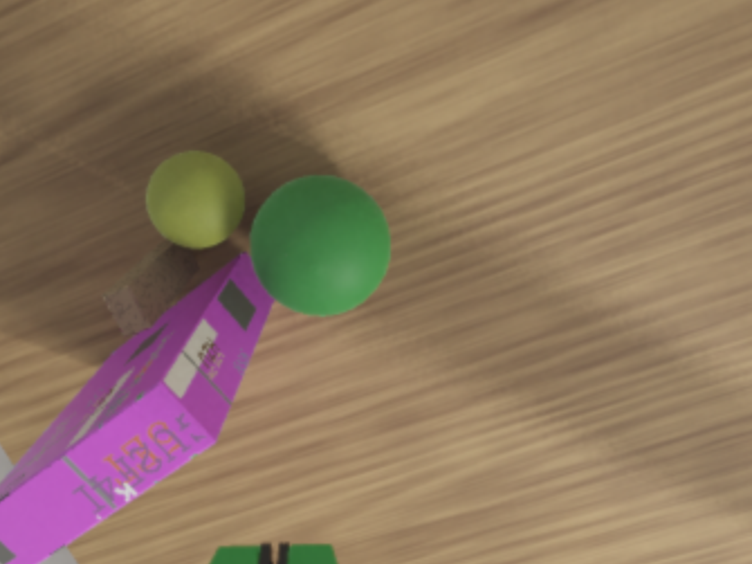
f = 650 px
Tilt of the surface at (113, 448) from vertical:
90°
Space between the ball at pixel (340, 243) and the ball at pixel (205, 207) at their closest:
0.7 cm
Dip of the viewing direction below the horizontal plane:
70°
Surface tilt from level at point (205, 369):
90°
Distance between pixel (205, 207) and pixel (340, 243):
5.6 cm
